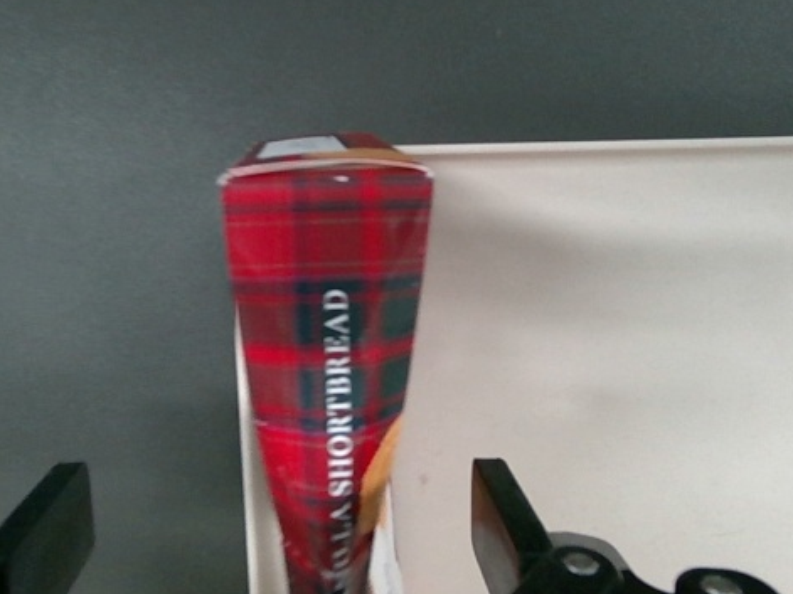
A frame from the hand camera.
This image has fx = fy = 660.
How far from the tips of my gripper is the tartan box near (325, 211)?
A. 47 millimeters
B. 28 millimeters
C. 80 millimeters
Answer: C
